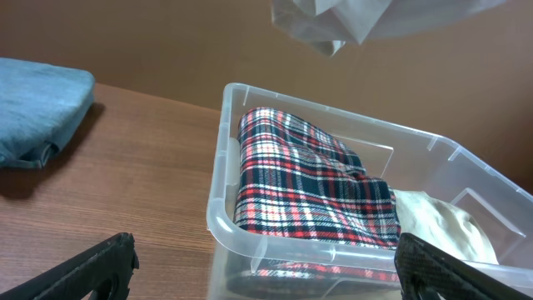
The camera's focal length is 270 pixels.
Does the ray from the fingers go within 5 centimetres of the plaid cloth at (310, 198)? no
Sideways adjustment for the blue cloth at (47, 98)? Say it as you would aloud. thirty centimetres left
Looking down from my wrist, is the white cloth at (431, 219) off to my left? no
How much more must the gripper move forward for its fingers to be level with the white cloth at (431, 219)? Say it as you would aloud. twenty centimetres
